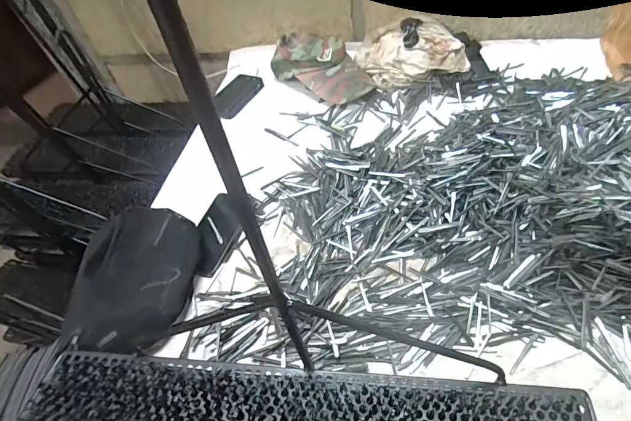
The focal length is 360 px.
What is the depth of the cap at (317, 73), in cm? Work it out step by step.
Edges: (277, 43), (375, 89)
Real size ≈ 27.6 cm
Size in the image = √((375 - 277)² + (89 - 43)²) = 108 px
Depth = focal length · real size / size in the image = 360 · 27.6 / 108 = 92.0 cm
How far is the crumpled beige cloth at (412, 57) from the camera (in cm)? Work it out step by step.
Edges: (356, 63), (460, 40)
Real size ≈ 28.4 cm
Size in the image = √((460 - 356)² + (63 - 40)²) = 107 px
Depth = focal length · real size / size in the image = 360 · 28.4 / 107 = 95.6 cm
